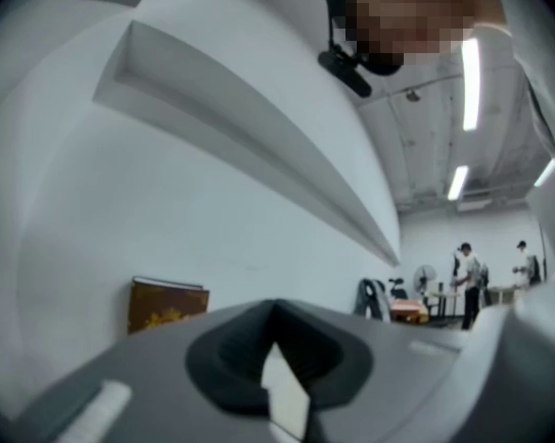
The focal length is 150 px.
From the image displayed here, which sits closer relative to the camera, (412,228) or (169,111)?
(169,111)

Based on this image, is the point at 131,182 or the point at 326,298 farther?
the point at 326,298

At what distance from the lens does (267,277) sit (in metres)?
0.48

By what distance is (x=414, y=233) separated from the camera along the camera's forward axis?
143.10 inches

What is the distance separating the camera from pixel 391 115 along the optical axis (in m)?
1.52

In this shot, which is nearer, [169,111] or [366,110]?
[169,111]

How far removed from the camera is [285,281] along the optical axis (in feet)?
1.76

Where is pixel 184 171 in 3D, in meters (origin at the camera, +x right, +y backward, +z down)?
(-0.228, -0.333, -0.123)

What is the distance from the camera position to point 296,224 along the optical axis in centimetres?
61.8

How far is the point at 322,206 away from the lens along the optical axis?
0.79 m

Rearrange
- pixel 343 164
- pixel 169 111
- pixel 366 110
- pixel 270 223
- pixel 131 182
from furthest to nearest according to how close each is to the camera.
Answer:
1. pixel 366 110
2. pixel 343 164
3. pixel 270 223
4. pixel 169 111
5. pixel 131 182

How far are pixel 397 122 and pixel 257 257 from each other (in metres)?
2.51

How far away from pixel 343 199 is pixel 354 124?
33.85 inches

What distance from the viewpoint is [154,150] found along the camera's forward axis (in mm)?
283

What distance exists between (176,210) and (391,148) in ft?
9.63

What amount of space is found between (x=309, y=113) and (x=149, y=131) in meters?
0.52

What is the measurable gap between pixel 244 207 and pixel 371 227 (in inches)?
45.04

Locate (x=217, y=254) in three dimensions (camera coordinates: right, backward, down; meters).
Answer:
(-0.154, -0.372, 0.085)

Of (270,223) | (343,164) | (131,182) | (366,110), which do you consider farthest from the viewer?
(366,110)

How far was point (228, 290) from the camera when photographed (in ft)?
1.25

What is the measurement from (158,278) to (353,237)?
3.775 feet

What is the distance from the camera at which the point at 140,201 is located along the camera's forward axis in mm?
258

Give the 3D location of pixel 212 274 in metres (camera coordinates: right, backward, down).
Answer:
(-0.164, -0.355, 0.133)
